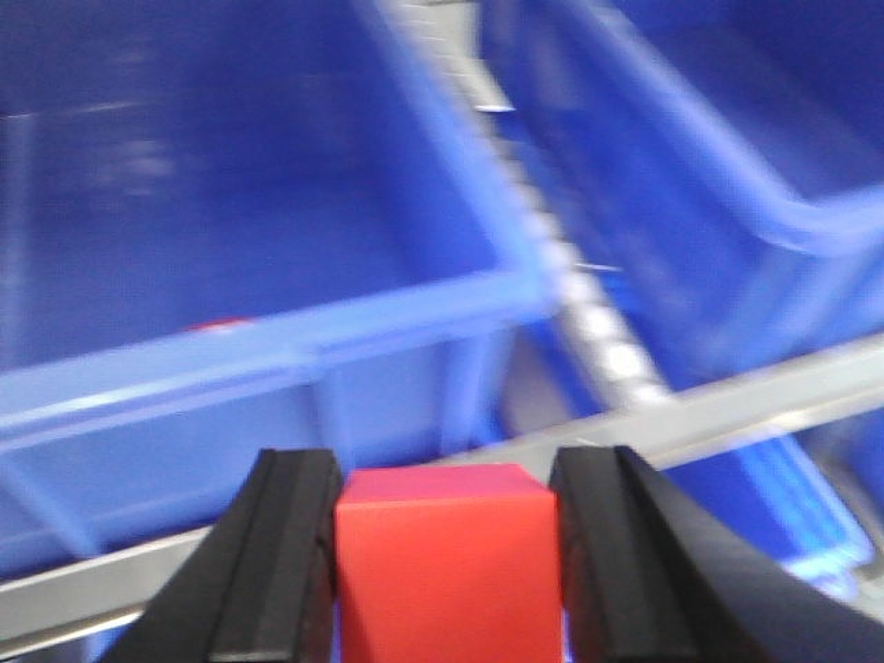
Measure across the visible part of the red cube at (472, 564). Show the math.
True size ≈ 3.2 cm
Edge pixels: (338, 568), (559, 563)
Size in the image = √((559 − 338)² + (568 − 563)²) = 221 px
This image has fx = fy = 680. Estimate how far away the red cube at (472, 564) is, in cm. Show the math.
Depth = focal length × true size / size in the image = 680 × 3.2 / 221 = 9.8 cm
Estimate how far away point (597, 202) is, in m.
0.558
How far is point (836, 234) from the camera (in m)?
0.351
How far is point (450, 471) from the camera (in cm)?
11.2
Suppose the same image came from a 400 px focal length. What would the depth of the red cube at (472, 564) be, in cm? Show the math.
Depth = focal length × true size / size in the image = 400 × 3.2 / 221 = 5.8 cm
